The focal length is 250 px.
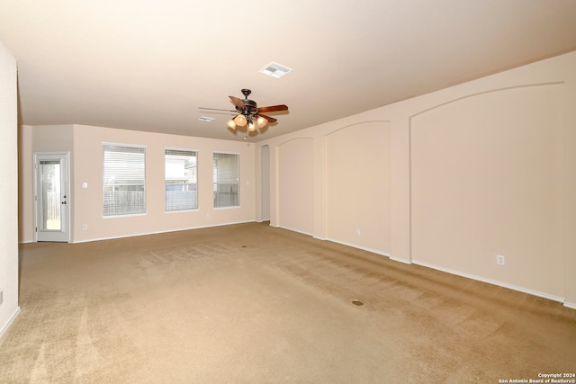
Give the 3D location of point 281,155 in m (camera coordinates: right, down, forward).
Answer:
(-0.20, -1.11, 7.52)

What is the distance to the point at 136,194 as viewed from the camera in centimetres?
654

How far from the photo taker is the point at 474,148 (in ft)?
11.5

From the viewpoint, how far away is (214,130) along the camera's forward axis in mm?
6453

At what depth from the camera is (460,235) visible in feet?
12.1

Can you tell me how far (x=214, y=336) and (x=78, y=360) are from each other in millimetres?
1028

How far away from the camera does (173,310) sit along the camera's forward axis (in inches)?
108

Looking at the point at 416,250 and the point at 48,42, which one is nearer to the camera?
the point at 48,42

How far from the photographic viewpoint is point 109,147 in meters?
6.19

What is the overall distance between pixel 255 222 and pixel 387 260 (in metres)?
4.88

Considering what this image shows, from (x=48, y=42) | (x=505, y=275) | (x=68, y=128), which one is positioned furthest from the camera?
(x=68, y=128)

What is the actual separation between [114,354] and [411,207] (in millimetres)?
4307

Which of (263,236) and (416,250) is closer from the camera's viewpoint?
(416,250)

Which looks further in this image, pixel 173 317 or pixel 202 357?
pixel 173 317

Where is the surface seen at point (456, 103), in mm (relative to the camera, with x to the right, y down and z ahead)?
(2493, -1303, 3691)

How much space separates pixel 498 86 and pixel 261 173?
21.3 ft

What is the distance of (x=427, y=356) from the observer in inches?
79.0

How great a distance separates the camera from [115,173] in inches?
247

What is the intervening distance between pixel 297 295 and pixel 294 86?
2819 mm

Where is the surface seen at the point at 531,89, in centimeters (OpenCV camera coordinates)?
(297, -125, 304)

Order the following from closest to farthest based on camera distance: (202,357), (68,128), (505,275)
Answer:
1. (202,357)
2. (505,275)
3. (68,128)

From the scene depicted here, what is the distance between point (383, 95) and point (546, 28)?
1.90 meters

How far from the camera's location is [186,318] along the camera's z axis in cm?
258
